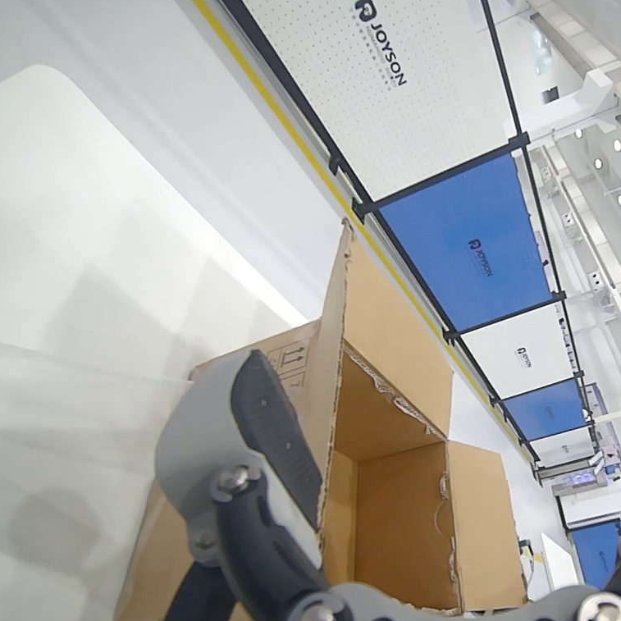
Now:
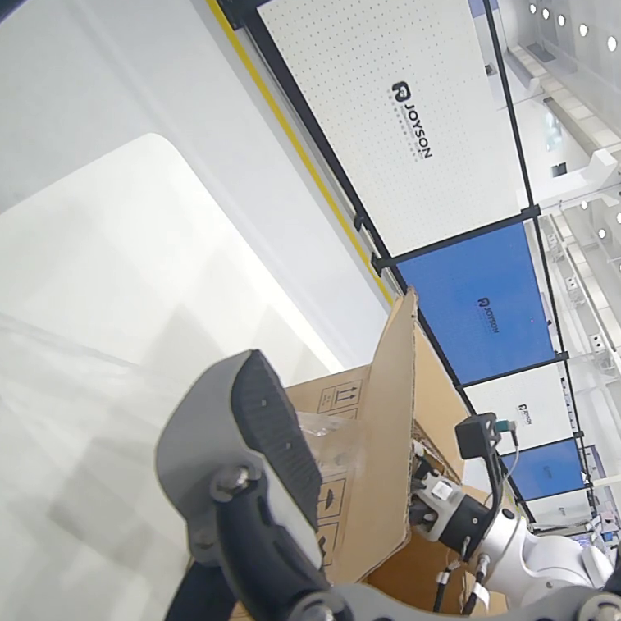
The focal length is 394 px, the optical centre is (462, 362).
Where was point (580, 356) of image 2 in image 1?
[578, 295]
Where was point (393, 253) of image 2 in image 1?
[374, 197]
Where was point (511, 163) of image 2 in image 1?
[496, 90]
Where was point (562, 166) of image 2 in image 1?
[553, 91]
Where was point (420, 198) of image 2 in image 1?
[398, 132]
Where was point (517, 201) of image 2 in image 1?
[504, 131]
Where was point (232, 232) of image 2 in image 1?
[154, 176]
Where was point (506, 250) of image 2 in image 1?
[496, 187]
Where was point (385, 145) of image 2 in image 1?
[353, 74]
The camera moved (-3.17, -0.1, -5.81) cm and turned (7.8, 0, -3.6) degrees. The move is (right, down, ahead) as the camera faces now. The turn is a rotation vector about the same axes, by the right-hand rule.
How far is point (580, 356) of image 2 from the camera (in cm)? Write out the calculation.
Match in image 1: (578, 295)
Lens distortion: small
With the camera's turn undone = (578, 295) rotated by (-7.8, 0, 3.6) degrees = (579, 357)
Parallax in x = 579 − 580 = -1 px, too small to triangulate
Estimated depth ≈ 667.1 cm
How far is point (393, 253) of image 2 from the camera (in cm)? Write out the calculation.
Match in image 1: (374, 197)
Lens distortion: small
With the camera's turn undone = (374, 197) rotated by (-7.8, 0, 3.6) degrees = (386, 252)
Parallax in x = 386 − 393 = -7 px, too small to triangulate
Estimated depth ≈ 266.0 cm
